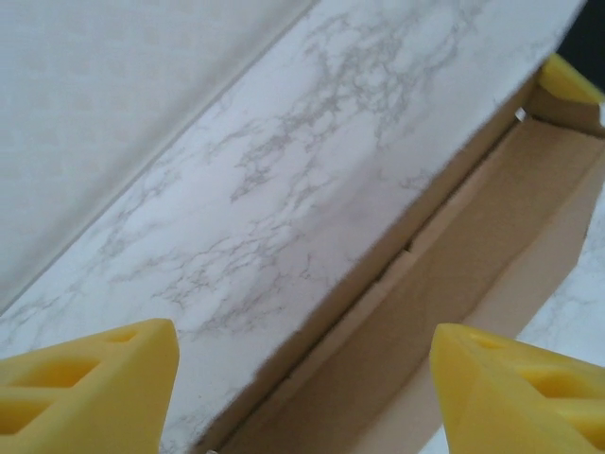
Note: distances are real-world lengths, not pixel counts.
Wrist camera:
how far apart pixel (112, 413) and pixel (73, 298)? about 0.526 m
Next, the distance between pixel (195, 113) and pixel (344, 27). about 0.264 m
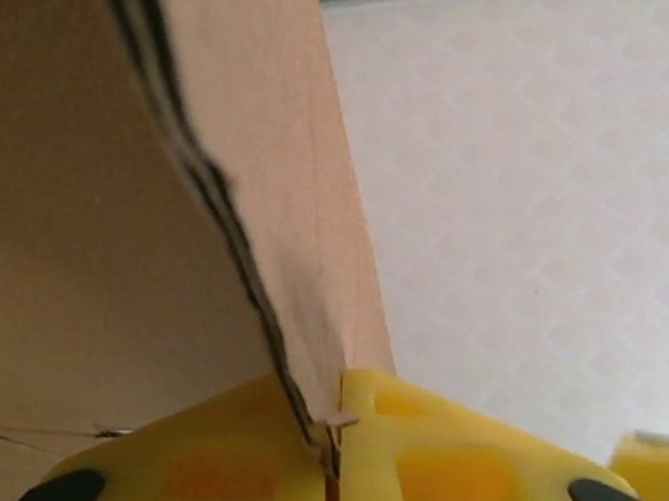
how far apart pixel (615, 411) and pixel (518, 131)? about 0.305 m
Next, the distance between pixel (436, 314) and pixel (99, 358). about 0.595 m
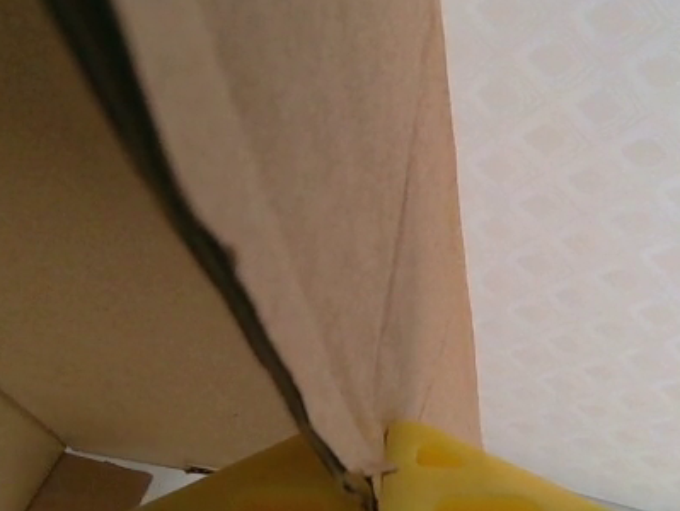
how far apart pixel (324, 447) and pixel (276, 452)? about 0.014 m
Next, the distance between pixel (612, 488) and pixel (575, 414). about 0.136 m
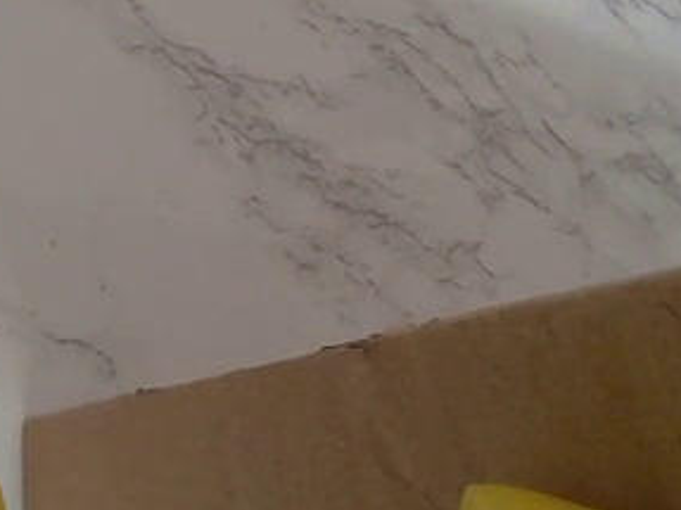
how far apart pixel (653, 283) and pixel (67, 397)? about 0.140 m
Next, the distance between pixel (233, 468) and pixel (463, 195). about 0.168 m
